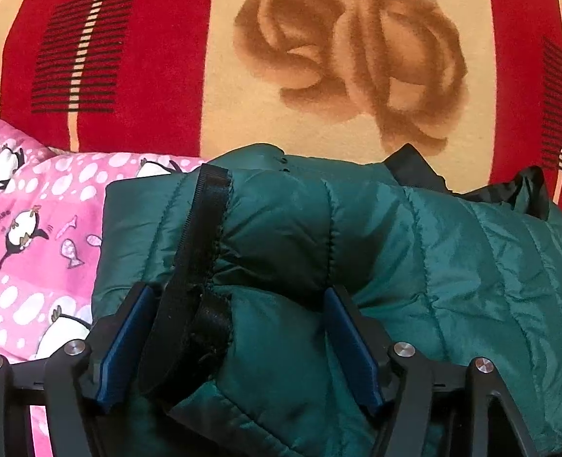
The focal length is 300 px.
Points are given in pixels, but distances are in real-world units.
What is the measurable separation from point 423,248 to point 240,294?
86 millimetres

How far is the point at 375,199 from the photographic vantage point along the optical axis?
134 mm

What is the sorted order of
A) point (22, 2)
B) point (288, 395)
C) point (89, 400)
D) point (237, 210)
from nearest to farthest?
1. point (89, 400)
2. point (288, 395)
3. point (237, 210)
4. point (22, 2)

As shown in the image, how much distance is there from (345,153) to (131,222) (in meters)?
0.168

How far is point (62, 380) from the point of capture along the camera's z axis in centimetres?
5.2

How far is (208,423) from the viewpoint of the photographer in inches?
2.83

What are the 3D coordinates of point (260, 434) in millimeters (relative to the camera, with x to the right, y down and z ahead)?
(-4, 60, 73)

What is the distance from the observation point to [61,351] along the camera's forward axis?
0.200 ft

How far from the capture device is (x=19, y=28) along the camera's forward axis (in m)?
0.192

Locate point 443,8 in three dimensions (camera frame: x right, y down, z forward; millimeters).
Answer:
(152, -186, 182)

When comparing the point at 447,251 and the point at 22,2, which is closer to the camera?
the point at 447,251

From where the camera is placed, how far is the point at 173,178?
0.474 feet

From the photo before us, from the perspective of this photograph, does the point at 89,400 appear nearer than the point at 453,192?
Yes

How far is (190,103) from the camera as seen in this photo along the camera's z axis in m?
0.223

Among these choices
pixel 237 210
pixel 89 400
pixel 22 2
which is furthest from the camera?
pixel 22 2

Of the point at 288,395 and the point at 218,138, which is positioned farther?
the point at 218,138

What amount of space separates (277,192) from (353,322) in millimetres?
58

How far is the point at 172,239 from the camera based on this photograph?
120 mm

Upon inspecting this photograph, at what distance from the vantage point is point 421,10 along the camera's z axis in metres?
0.185

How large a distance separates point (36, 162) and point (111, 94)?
0.324 feet

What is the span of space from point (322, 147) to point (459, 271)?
0.145 metres

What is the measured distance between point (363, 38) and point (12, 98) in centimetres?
37.1

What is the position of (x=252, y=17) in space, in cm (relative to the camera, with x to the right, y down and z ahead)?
(-1.7, -16.9, 19.8)
